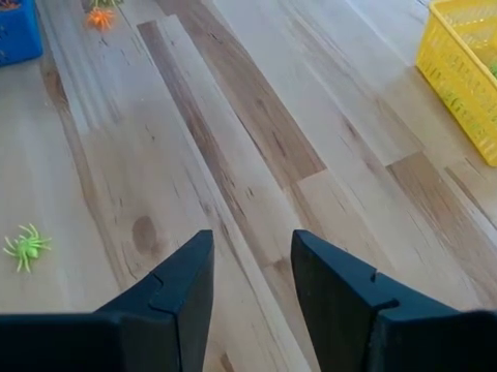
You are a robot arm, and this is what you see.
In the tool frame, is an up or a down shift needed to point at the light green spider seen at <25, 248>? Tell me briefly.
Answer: You'd move down.
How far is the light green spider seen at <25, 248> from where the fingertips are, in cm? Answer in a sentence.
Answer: The light green spider seen at <25, 248> sits 20.6 centimeters from the gripper's fingertips.
